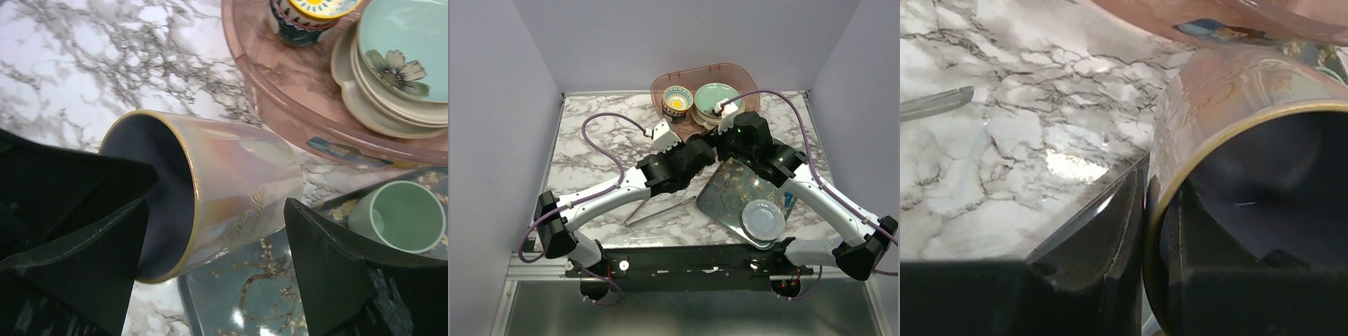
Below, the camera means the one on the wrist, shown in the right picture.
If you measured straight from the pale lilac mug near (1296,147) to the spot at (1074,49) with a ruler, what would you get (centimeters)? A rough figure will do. 25 centimeters
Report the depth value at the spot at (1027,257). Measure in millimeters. 358 millimeters
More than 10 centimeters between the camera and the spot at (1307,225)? yes
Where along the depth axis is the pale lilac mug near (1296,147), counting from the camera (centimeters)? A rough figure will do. 19 centimeters
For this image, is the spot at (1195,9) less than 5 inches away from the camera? no
